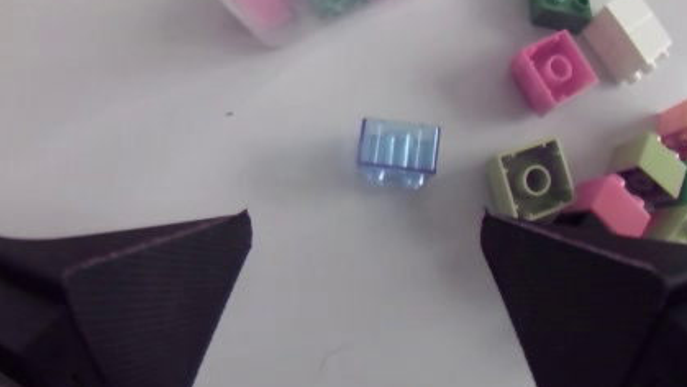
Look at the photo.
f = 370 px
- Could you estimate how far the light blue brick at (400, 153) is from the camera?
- The camera is 141 mm from the light blue brick at (400, 153).
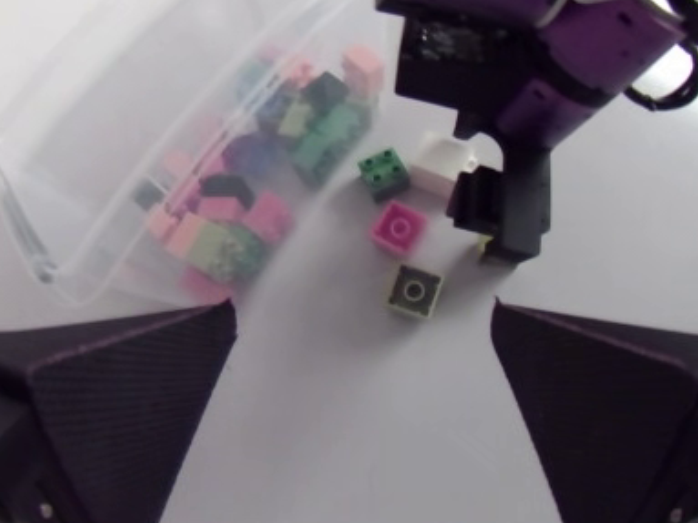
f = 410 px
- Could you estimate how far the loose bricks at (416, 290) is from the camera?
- The camera is 278 mm from the loose bricks at (416, 290).
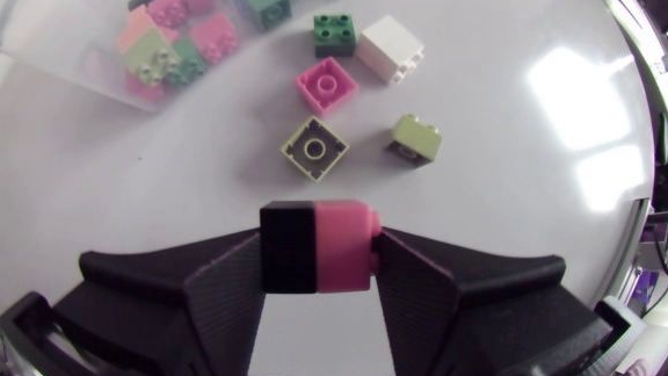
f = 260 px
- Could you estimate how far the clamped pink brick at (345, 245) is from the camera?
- The camera is 91 mm from the clamped pink brick at (345, 245).
